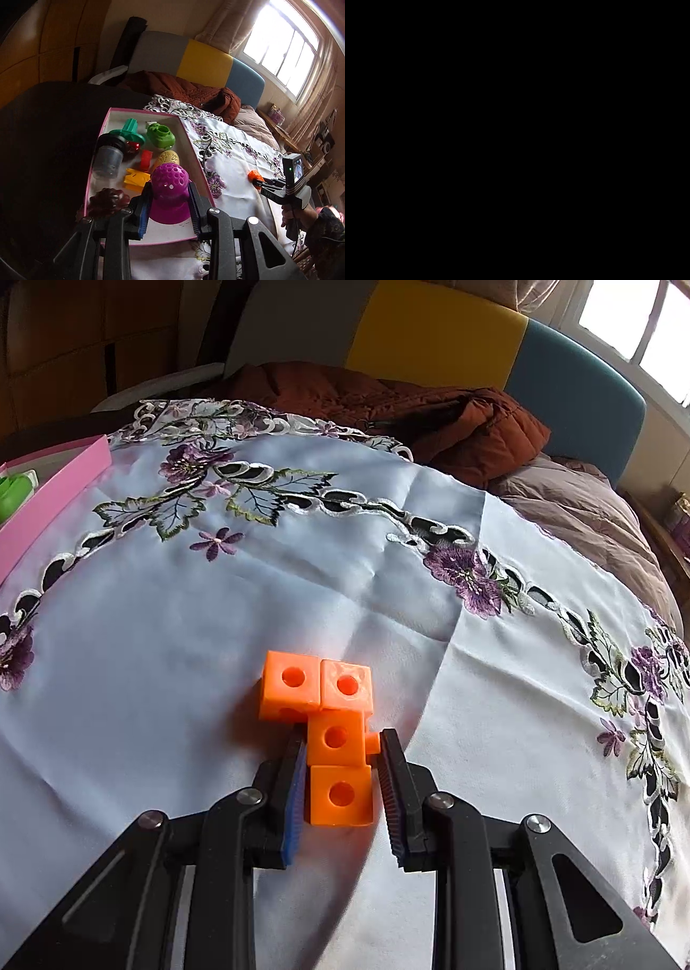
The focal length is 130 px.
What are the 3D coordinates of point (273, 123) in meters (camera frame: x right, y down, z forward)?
(1.071, -0.274, 1.030)

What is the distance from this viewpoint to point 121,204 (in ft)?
0.483

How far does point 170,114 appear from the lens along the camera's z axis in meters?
0.353

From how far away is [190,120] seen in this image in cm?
43.4

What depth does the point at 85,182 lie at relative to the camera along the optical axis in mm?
187

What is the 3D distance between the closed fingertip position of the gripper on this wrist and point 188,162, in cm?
15.9

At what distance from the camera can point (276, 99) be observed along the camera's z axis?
3.697 ft

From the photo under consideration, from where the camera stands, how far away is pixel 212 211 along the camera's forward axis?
0.236 ft

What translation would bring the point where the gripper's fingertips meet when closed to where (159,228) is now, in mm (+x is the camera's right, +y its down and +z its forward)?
(-14, 80, 42)

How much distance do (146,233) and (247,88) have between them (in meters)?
1.185

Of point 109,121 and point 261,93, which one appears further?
point 261,93

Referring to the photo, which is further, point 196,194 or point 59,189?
point 59,189

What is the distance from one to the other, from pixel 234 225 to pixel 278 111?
1.707m

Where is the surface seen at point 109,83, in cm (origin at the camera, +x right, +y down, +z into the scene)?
(-40.6, -45.3, 75.2)

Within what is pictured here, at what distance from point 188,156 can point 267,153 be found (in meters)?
0.470

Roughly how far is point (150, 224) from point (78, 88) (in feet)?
1.818

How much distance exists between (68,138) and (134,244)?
25.6 centimetres

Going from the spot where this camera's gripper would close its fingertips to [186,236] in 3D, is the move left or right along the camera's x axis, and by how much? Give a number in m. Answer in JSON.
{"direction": "right", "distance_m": 0.026}

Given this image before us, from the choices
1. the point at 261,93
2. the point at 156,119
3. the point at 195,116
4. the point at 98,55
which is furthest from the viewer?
the point at 98,55

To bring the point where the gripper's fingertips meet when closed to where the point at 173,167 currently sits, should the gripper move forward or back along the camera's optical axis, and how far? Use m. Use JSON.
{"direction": "back", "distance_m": 0.026}

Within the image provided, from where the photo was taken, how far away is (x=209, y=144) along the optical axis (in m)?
0.366

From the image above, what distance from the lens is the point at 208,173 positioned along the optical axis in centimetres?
29.1

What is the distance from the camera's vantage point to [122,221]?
6.4cm

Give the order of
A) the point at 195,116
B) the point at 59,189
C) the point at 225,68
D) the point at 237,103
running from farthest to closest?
the point at 225,68 → the point at 237,103 → the point at 195,116 → the point at 59,189

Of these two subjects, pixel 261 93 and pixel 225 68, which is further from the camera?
pixel 261 93

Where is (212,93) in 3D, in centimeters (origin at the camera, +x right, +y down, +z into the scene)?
(26.3, -35.9, 74.1)

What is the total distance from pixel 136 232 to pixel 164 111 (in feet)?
1.299
